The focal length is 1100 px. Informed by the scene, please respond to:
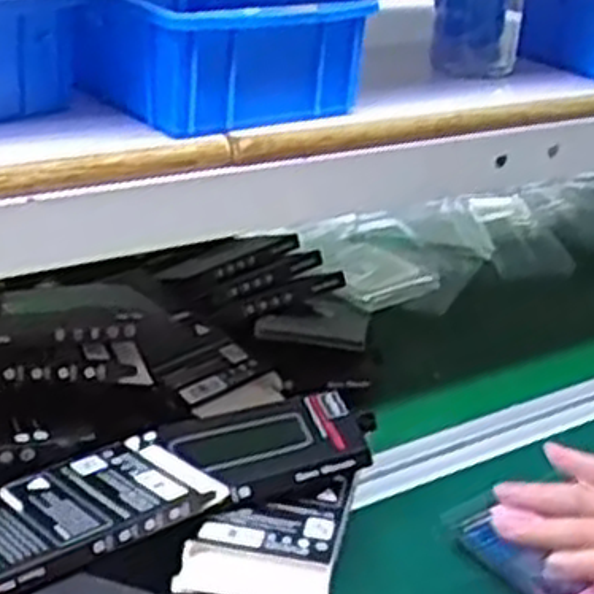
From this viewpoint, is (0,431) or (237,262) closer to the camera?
(0,431)

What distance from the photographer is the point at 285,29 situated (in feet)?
1.870

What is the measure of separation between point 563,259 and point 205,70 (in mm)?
566

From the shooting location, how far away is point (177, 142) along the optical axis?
0.560 m

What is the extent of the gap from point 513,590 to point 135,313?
0.913ft

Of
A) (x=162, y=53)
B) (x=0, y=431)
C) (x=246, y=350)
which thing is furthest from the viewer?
(x=246, y=350)

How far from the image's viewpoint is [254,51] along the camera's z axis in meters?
0.562

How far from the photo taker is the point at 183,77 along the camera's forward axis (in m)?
0.554

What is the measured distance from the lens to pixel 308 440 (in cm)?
62.8

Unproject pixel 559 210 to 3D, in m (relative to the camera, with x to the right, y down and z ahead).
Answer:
(0.261, -0.086, 1.082)

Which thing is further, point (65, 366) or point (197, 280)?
point (197, 280)

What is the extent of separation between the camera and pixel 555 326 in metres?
1.014

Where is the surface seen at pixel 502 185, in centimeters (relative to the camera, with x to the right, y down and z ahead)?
(20.8, -11.3, 110.6)

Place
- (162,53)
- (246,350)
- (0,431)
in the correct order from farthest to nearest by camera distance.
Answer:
(246,350), (0,431), (162,53)

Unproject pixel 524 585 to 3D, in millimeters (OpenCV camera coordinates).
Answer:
(128, 163, 615)

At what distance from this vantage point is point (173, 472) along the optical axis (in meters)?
0.597

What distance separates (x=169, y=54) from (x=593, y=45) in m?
0.338

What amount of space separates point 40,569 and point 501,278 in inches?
22.98

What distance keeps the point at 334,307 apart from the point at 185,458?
264 mm

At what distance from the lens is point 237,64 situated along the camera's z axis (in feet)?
1.834

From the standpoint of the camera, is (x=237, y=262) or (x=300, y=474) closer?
(x=300, y=474)

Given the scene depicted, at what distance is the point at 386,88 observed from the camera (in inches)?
31.77

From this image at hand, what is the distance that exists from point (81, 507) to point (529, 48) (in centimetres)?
46.5
